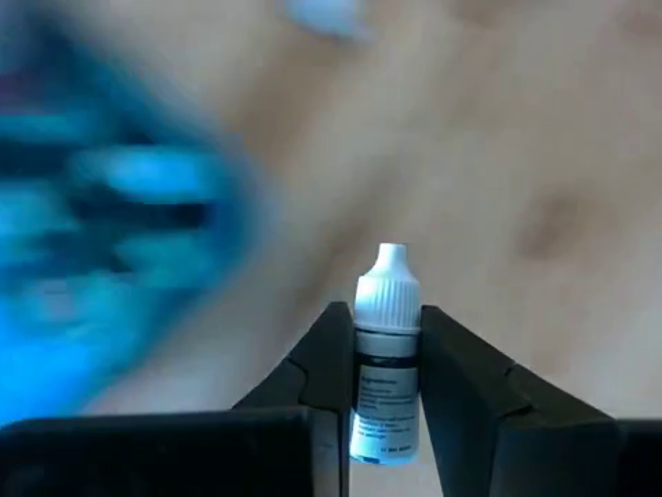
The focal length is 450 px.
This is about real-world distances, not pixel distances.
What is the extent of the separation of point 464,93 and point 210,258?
12.8 cm

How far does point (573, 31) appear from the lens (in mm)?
191

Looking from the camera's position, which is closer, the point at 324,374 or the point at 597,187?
the point at 324,374

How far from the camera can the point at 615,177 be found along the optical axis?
0.19 meters

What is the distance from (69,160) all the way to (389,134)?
4.99 inches

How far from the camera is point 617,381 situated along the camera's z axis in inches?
7.60

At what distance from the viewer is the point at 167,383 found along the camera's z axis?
189mm

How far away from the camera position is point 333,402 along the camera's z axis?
6.1 centimetres

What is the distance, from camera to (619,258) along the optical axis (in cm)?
19.2

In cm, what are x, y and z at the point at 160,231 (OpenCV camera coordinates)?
(-6.6, -0.7, 17.7)

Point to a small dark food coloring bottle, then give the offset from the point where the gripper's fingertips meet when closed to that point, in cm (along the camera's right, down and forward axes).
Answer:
(385, 373), offset (-0.5, 0.6, -1.7)

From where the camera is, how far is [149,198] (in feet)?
0.58

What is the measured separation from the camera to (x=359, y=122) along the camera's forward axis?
0.624 feet

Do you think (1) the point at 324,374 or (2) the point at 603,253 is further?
(2) the point at 603,253

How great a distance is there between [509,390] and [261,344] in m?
0.14

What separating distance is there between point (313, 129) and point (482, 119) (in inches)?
2.88

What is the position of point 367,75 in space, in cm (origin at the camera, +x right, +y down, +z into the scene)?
(1.6, -7.4, 19.0)
